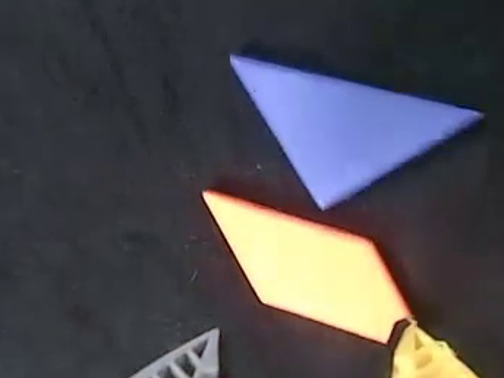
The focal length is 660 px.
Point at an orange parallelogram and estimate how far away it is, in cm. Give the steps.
Location: (314, 270)
Endpoints: (289, 311), (318, 223)
Apparent size = √((318 − 289)² + (311 − 223)²) = 93 px
Actual size ≈ 2.7 cm
Depth = focal length × actual size / apparent size = 660 × 2.7 / 93 = 19.2 cm
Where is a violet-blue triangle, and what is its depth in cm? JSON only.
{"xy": [350, 125], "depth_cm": 17.6}
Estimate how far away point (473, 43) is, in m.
0.172
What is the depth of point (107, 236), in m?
0.200
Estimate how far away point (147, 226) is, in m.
0.197
